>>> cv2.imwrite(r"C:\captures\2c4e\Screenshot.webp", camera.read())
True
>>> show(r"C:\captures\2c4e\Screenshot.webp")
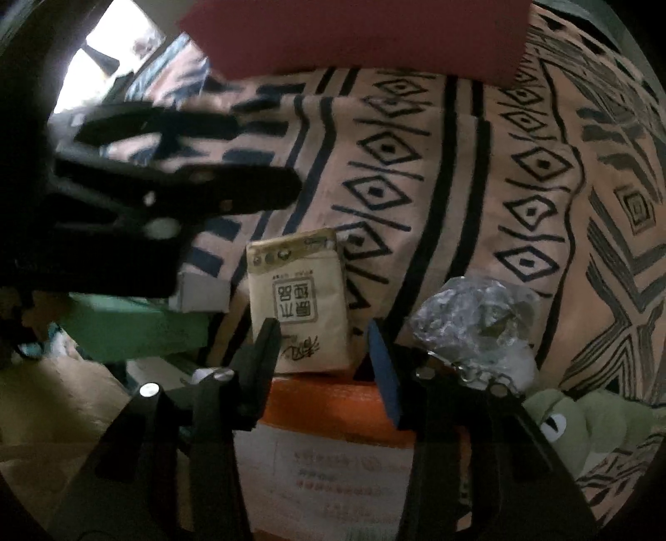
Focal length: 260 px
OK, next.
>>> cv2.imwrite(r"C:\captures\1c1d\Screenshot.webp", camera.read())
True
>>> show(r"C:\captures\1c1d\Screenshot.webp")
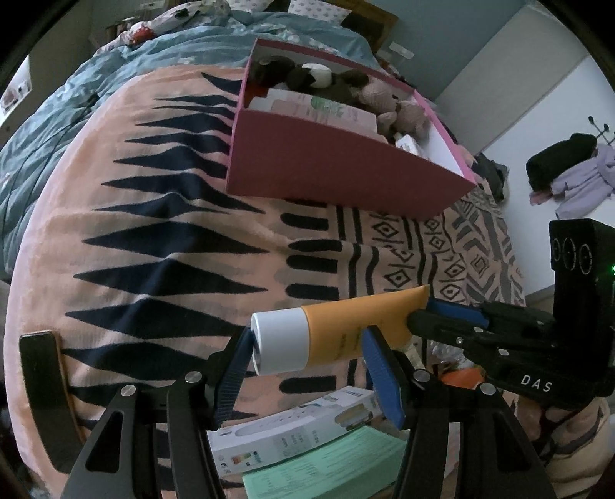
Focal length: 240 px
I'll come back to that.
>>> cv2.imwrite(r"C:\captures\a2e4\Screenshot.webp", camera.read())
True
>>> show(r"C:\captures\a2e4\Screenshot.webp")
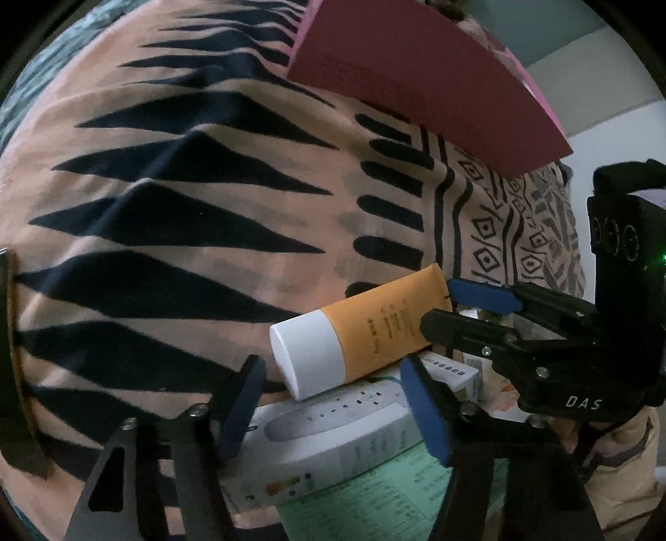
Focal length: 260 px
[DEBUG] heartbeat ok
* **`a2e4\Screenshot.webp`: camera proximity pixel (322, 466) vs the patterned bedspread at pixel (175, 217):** pixel (322, 466)
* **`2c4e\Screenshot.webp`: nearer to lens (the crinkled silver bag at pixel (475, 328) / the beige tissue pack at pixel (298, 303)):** the crinkled silver bag
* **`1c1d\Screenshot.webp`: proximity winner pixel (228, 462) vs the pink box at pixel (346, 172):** pixel (228, 462)
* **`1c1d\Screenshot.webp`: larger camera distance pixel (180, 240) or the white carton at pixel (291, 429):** pixel (180, 240)
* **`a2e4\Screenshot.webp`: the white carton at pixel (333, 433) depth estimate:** 0.092 m
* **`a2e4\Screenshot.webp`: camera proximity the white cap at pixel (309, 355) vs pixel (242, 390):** pixel (242, 390)
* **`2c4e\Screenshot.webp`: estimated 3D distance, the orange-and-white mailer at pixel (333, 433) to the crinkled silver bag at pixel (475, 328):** 0.074 m
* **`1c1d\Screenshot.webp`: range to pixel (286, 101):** 0.206 m
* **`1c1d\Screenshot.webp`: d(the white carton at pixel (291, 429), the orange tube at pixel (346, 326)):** 0.087 m
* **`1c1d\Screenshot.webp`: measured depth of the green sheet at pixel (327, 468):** 0.111 m
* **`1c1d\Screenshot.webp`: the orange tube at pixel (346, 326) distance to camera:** 0.123 m
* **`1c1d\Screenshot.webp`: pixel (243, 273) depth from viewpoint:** 0.209 m
